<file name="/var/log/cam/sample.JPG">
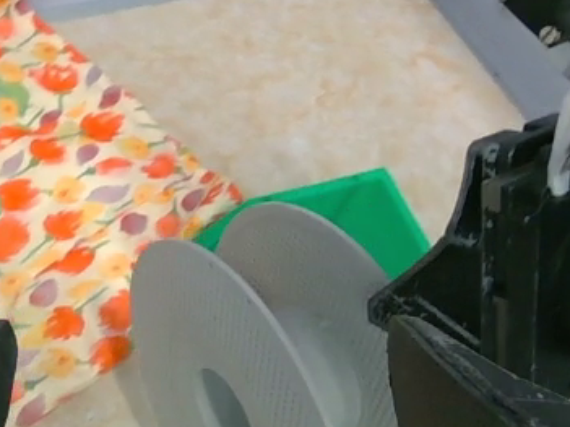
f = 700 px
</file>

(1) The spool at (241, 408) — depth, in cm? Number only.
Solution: 36.0
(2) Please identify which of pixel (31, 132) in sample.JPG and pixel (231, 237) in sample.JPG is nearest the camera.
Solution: pixel (231, 237) in sample.JPG
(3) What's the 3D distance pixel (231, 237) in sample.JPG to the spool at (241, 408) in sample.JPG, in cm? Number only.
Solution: 10.1
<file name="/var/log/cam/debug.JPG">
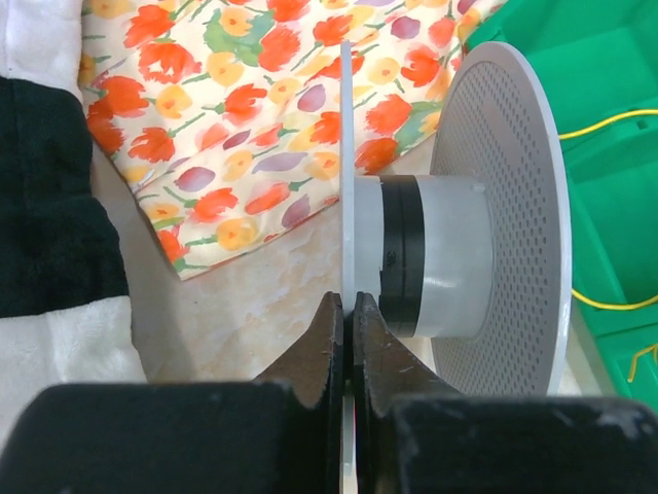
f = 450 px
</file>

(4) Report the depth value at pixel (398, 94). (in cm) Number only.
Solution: 35.6
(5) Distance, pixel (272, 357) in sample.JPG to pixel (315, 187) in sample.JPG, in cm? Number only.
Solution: 31.4
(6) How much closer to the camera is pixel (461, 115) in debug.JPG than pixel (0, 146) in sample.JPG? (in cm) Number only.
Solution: 39.5
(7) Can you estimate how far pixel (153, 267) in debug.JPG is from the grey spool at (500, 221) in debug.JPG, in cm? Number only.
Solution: 26.8
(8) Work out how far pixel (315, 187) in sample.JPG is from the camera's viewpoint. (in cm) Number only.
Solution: 60.8
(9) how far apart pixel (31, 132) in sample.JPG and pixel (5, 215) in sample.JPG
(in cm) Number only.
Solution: 9.0
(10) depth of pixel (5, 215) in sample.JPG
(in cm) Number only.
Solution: 57.1
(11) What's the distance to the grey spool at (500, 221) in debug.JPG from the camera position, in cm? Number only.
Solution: 16.7
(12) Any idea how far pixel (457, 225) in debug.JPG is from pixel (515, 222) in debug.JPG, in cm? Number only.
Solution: 2.8
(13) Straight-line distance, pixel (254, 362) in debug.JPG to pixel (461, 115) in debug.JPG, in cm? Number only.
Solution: 22.1
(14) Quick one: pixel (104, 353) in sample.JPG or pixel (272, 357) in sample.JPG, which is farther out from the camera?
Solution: pixel (104, 353) in sample.JPG
